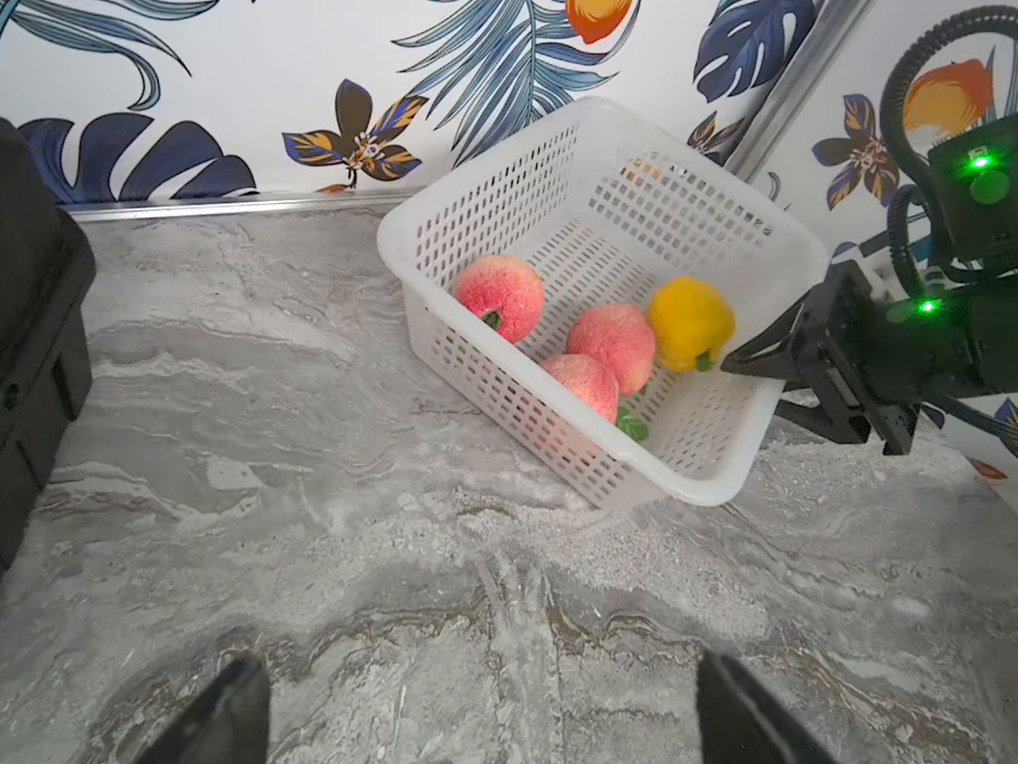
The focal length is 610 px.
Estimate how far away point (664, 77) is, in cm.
65.6
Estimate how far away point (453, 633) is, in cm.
35.1
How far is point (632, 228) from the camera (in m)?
0.649
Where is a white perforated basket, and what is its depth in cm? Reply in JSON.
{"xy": [593, 197], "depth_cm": 65.6}
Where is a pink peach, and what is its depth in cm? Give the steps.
Pixel: (611, 332)
Endpoints: (584, 314), (651, 370)
Span in the image = √((651 - 584)² + (370 - 314)²) = 87 px
Actual span ≈ 6.9 cm
Distance = focal length · actual span / span in the image = 610 · 6.9 / 87 = 48.4 cm
